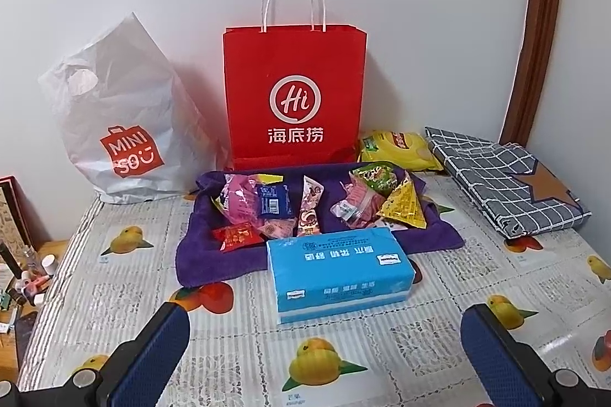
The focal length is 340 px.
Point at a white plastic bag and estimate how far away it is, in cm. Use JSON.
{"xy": [133, 130], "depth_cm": 45.6}
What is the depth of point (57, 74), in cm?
35.5
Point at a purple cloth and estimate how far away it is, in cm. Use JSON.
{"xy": [200, 262], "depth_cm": 39.4}
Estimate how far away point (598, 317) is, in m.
0.347
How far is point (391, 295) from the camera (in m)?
0.379
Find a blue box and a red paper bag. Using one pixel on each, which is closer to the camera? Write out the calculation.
Blue box: at (326, 274), depth ≈ 35.2 cm
Red paper bag: at (292, 80), depth ≈ 51.8 cm
Comparison: 35.2 < 51.8
Answer: blue box
